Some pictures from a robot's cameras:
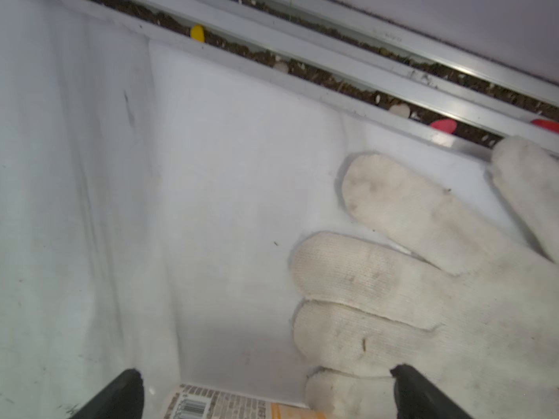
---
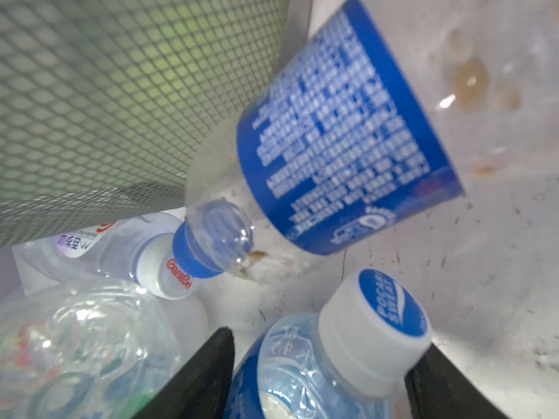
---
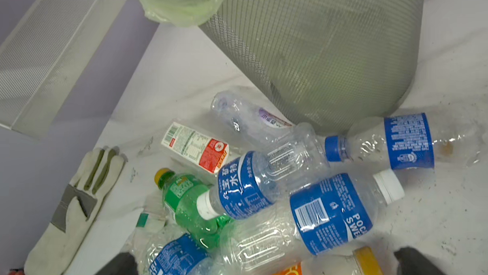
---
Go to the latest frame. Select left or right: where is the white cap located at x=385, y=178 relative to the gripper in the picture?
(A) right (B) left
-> (A) right
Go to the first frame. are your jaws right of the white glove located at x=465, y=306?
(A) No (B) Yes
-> (A) No
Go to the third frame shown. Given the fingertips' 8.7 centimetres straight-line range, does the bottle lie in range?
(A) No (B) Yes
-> (A) No
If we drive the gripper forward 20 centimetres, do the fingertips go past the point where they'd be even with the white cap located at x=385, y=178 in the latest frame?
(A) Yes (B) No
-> (A) Yes
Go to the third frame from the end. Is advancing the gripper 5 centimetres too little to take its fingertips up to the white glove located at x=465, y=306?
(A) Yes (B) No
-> (B) No
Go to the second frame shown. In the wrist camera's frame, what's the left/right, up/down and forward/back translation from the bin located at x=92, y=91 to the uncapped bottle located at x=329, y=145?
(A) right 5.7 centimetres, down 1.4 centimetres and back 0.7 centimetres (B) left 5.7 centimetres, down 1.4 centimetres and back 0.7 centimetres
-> (A) right 5.7 centimetres, down 1.4 centimetres and back 0.7 centimetres
